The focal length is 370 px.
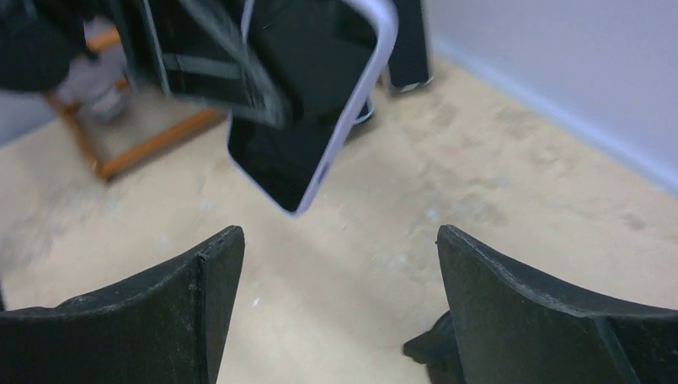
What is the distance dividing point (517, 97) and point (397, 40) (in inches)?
8.11

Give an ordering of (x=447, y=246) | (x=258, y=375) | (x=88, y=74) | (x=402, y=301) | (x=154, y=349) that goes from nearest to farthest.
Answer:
1. (x=154, y=349)
2. (x=447, y=246)
3. (x=258, y=375)
4. (x=402, y=301)
5. (x=88, y=74)

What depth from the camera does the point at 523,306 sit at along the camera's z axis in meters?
0.08

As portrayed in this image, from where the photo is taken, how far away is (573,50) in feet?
1.54

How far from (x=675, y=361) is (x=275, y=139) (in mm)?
199

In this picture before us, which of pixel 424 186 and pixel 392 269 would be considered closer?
pixel 392 269

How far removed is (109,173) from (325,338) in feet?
1.25

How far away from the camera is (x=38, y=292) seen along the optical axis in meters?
0.44

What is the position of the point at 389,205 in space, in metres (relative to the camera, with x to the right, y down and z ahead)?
(0.064, 0.018, 0.465)

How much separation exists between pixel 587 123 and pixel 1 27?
632 mm

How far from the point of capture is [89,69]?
1.760ft

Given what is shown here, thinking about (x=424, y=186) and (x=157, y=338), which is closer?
(x=157, y=338)

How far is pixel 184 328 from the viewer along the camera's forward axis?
0.315ft

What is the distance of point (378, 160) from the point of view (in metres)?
0.51

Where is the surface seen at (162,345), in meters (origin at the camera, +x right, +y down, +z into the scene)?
(-0.041, 0.036, 0.085)

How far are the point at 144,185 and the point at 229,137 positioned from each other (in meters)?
0.34

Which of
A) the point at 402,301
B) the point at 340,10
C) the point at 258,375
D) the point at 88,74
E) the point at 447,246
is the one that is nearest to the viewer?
the point at 447,246

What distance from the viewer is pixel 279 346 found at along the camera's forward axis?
1.252ft

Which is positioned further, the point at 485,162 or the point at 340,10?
the point at 485,162

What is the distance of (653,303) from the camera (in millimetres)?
373

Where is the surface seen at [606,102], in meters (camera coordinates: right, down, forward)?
(0.356, -0.119, 0.475)

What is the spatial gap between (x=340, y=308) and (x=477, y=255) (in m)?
0.31

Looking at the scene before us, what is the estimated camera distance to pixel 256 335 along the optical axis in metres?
0.39
